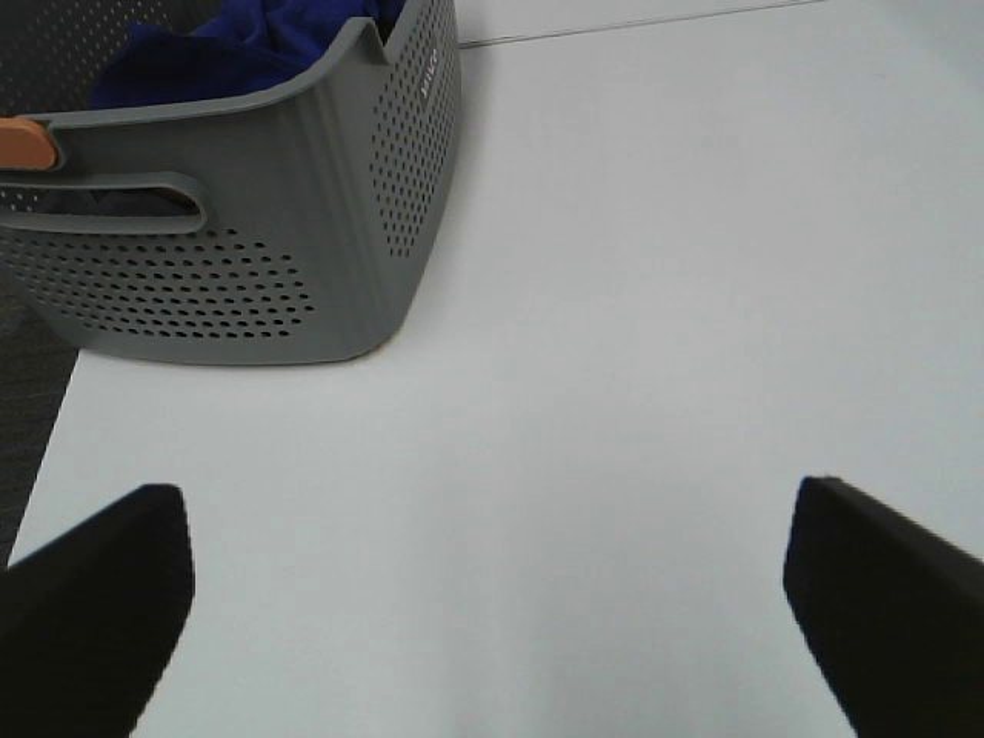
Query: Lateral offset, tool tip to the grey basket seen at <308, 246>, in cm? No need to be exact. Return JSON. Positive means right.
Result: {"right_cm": -9}
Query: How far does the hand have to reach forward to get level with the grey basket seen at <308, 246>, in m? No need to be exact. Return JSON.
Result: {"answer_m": 0.27}
